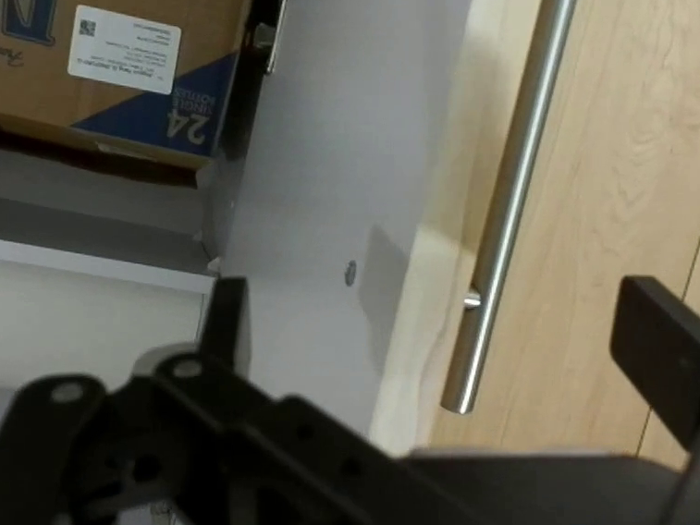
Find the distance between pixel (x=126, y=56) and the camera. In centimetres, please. I'd say 49.8 cm.
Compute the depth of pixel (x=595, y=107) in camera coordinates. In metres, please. 0.619 m, roughly.
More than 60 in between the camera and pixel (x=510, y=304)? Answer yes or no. No
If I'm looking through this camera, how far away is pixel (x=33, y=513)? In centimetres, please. It's 8.1 cm away.
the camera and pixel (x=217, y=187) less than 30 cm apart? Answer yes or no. No
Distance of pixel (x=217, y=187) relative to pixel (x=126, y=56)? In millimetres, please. Estimated: 204 mm.
